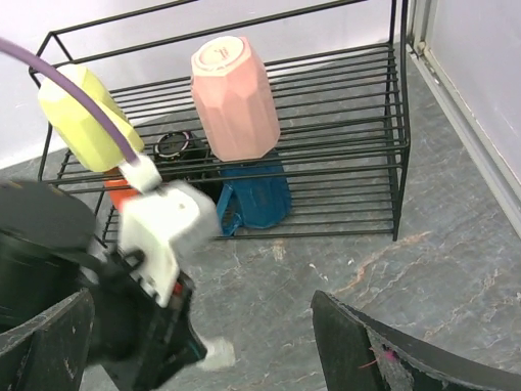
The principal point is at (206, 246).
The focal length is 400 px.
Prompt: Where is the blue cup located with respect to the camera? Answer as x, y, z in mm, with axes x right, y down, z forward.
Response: (63, -56, 503)

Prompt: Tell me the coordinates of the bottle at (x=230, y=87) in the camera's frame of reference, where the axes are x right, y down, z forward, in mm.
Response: (22, -148, 372)

